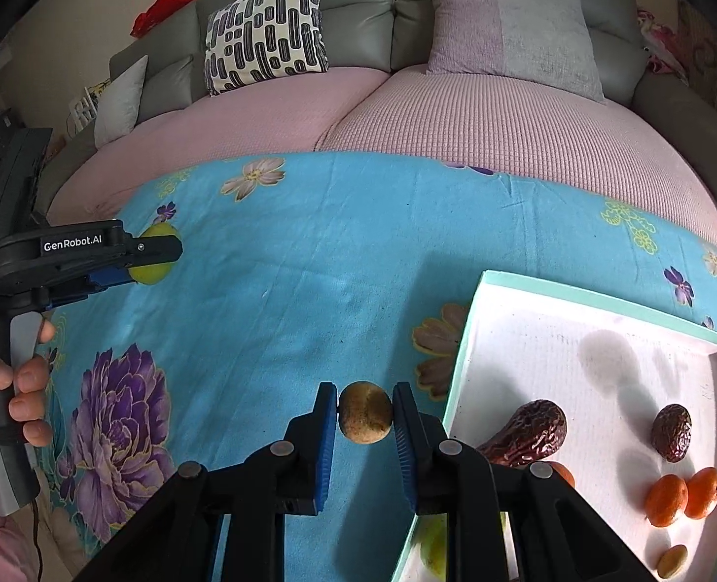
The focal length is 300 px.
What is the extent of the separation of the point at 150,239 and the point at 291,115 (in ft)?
1.394

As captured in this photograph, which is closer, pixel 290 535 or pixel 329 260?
pixel 290 535

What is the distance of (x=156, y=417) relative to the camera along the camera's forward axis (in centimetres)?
18.3

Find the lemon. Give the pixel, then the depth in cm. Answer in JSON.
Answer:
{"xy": [153, 273], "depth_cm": 18.6}

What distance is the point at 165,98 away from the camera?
875 millimetres

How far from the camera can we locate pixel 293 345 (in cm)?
20.8

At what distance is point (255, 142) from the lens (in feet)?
1.459

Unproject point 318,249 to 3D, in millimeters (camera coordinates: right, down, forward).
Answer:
(-34, -35, 254)

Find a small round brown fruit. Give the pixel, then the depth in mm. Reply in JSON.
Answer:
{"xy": [365, 412], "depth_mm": 109}

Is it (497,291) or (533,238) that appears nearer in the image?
(497,291)

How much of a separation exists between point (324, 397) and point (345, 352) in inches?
3.78

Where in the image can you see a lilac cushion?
(511, 29)

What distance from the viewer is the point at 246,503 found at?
0.052m

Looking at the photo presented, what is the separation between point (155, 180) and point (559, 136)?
0.649 meters

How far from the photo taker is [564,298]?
16.9 centimetres

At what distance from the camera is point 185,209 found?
0.337m

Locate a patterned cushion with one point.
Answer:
[264, 34]

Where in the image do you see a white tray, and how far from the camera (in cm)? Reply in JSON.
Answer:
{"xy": [609, 310], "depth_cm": 15.8}

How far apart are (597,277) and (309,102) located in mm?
558

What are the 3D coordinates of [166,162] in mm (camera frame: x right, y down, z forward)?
(-404, -280, 505)

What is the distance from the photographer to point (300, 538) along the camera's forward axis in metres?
0.130

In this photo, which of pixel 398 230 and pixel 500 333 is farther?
pixel 398 230
